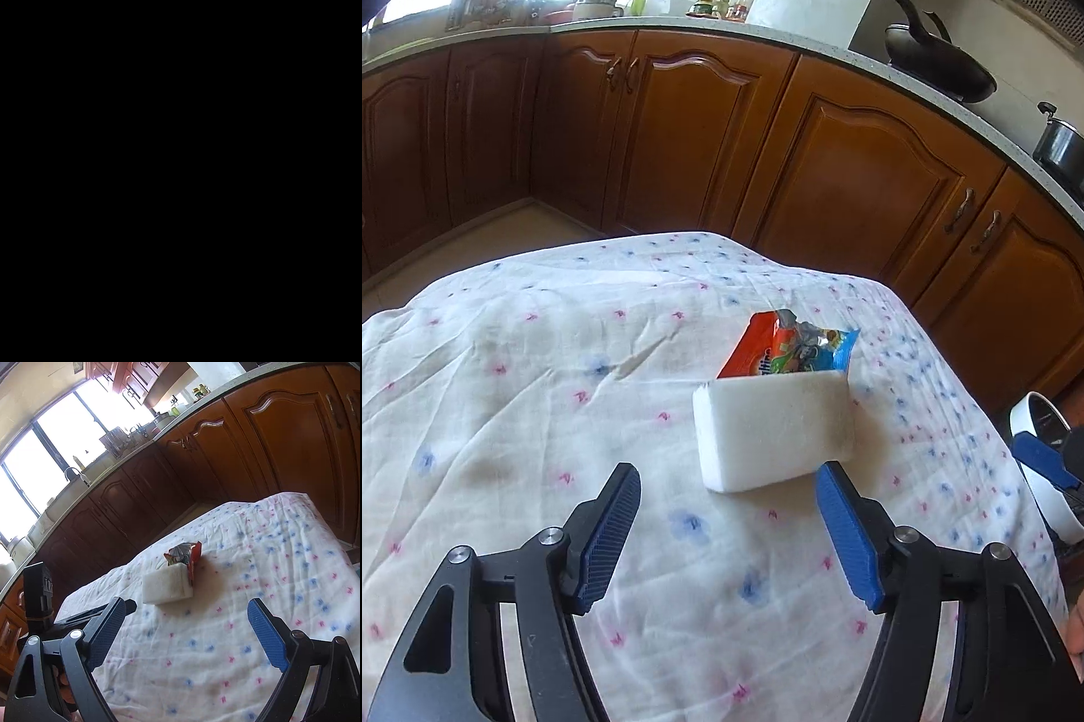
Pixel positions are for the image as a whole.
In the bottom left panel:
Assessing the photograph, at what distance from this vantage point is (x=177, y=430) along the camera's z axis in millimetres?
944

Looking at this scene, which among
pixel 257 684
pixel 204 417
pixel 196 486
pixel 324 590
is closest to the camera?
pixel 257 684

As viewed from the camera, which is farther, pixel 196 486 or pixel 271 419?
pixel 196 486

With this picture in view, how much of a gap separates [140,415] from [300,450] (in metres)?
1.869

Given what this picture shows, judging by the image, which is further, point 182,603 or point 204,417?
point 204,417

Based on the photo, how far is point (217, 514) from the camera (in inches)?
18.98

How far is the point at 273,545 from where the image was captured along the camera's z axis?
219 mm

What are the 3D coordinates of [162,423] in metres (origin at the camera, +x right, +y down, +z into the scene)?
(-0.170, -1.102, 1.304)

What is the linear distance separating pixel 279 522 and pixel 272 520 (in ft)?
0.046

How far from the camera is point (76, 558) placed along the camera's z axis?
4.434ft

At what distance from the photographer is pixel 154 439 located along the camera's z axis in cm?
124.9

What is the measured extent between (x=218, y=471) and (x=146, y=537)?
0.867 metres

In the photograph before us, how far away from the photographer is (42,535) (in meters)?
1.475

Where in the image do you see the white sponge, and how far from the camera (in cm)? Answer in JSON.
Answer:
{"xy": [166, 588], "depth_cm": 23.8}

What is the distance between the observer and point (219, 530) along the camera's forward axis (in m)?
0.323

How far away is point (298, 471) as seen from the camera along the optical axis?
20.58 inches

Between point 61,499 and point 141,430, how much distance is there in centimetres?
112.9

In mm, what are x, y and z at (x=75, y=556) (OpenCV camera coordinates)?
(-954, 113, 1340)
